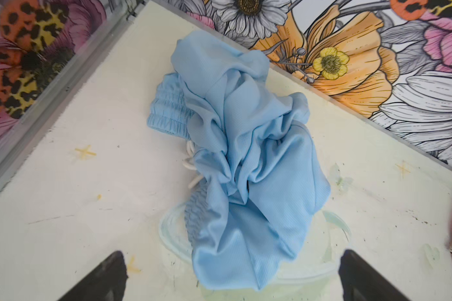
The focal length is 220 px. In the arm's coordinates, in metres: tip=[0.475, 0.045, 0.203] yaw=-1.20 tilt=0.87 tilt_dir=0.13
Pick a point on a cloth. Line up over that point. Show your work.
Cloth: pixel (244, 161)
Where the gripper would land: (197, 249)
Error right in the picture ≈ 0.044 m
Error up in the picture ≈ 0.080 m
Picture right, in the arm's axes = (cos(yaw), sin(yaw)) = (cos(-1.20), sin(-1.20)) = (0.362, -0.932)
Picture up, in the arm's axes = (-sin(yaw), cos(yaw)) = (0.932, 0.362)
Move = error right · picture right + error up · picture up = 0.044 · (0.362, -0.932) + 0.080 · (0.932, 0.362) = (0.090, -0.012) m
New position = tip + move = (0.475, 0.045) + (0.090, -0.012) = (0.565, 0.033) m
Length of the move = √(0.090² + (-0.012)²) = 0.091 m
Lined up already (within 0.02 m)? 0.091 ≥ 0.02, so no
